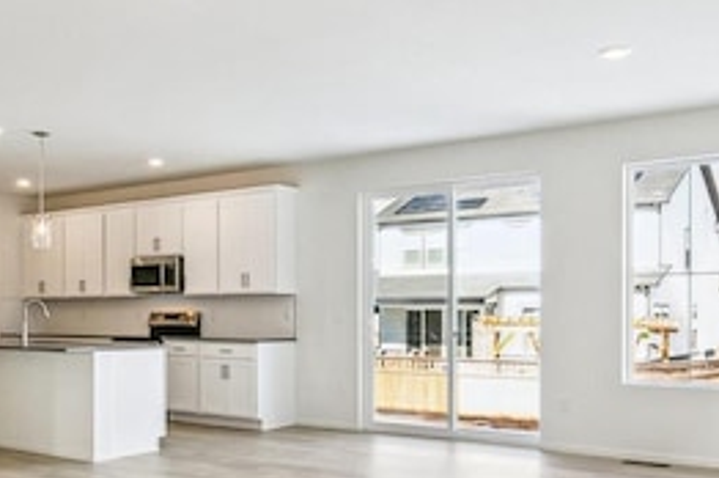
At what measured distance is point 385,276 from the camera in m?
8.12

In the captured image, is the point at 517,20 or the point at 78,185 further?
the point at 78,185

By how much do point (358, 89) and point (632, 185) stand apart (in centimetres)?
249

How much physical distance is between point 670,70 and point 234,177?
4.87 m

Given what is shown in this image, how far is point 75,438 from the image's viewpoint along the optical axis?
619 centimetres

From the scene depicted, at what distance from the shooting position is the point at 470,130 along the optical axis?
7.10 metres

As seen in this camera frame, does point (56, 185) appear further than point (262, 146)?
Yes

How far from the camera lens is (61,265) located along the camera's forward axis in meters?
9.99

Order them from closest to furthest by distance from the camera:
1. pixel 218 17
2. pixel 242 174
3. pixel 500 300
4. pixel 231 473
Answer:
pixel 218 17 → pixel 231 473 → pixel 500 300 → pixel 242 174

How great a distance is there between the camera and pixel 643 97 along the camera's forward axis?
6134mm

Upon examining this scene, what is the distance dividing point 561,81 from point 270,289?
3828mm

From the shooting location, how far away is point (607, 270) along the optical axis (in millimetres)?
6828

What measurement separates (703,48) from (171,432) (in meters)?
5.56

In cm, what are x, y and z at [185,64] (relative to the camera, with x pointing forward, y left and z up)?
(509, 107, 105)

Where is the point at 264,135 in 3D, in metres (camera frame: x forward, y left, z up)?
(7.19, 0.83, 0.87)

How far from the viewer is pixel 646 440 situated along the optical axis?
6571 mm

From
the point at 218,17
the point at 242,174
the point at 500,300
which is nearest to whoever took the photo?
the point at 218,17

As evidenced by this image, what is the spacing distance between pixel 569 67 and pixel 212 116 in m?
2.66

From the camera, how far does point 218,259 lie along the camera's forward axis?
868 cm

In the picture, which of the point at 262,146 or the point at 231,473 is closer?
the point at 231,473

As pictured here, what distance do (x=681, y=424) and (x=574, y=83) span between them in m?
2.71

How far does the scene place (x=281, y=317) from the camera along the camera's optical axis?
28.4 ft

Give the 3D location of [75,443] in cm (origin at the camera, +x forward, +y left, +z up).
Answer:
(618, 220, -158)
